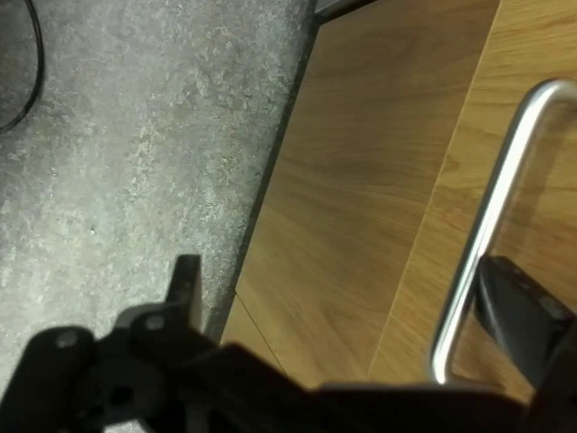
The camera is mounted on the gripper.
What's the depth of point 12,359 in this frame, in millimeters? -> ~848mm
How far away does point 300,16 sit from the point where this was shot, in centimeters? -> ~90.5cm
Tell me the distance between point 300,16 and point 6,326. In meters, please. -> ~0.756m
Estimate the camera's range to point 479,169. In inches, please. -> ~15.3in
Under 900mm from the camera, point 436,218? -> yes
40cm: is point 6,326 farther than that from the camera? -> yes
